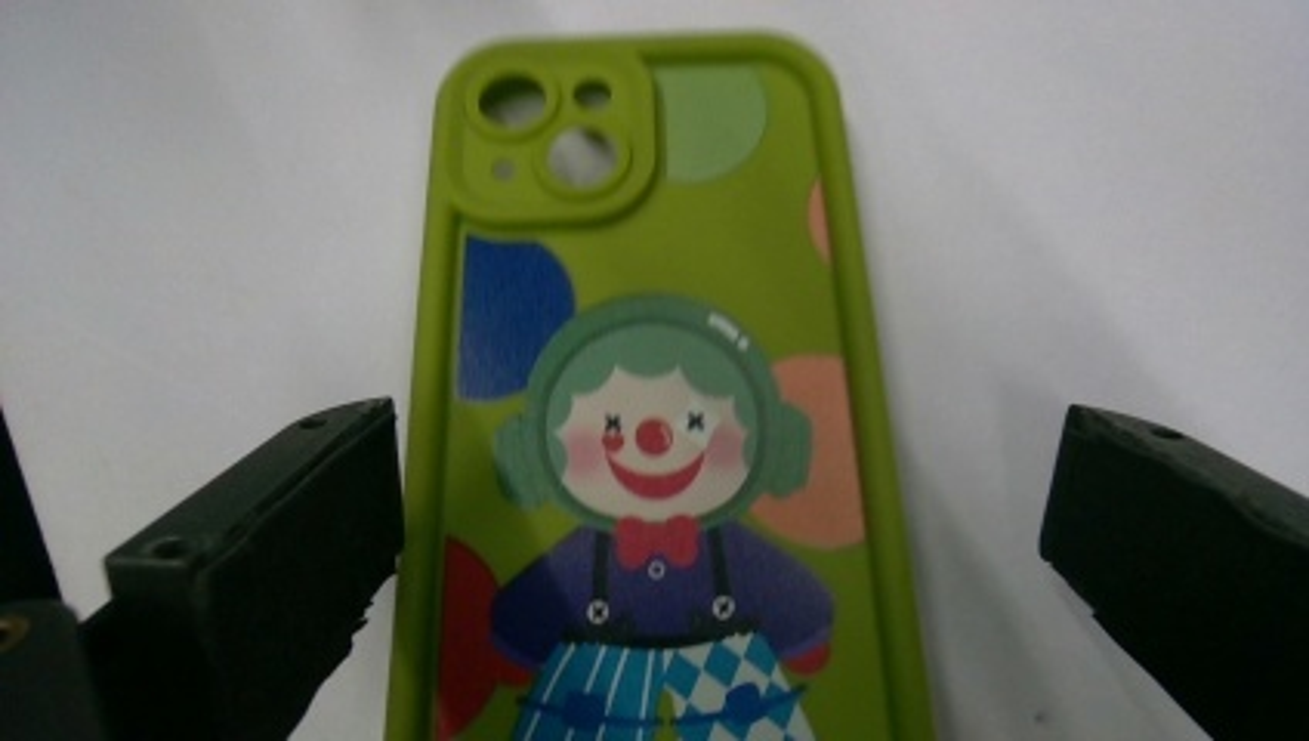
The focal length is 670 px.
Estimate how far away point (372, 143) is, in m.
0.138
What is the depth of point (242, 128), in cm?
14.0
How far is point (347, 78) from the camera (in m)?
0.143
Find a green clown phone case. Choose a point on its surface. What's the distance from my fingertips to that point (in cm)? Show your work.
Where the fingertips would meet: at (707, 409), depth ≈ 11.2 cm
Green clown phone case: at (656, 588), depth ≈ 9.9 cm
Ahead = object depth - fingertip depth = 9.9 - 11.2 = -1.3 cm
Right of the fingertips ≈ -0.9 cm
Down from the fingertips ≈ 2.6 cm
Straight-line distance = √(ahead² + right² + down²) = √((-1.3)² + (-0.9)² + 2.6²) = 3.0 cm
